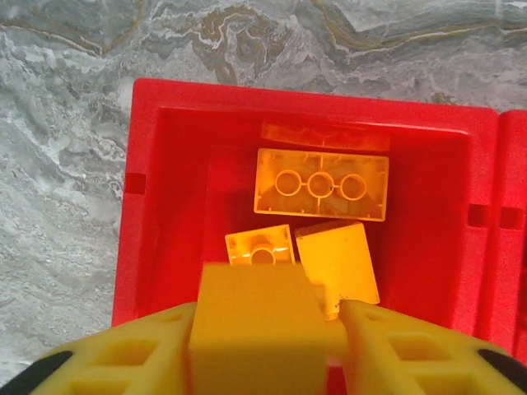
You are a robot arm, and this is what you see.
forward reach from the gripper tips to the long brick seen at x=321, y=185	7.2 cm.
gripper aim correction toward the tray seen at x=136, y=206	4.4 cm left / 2.4 cm up.
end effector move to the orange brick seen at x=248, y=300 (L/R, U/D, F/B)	0.6 cm left / 1.5 cm up / 0.9 cm back.
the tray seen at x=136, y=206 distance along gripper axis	2.5 cm.
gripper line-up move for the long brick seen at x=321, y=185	2.3 cm right / 1.1 cm up.
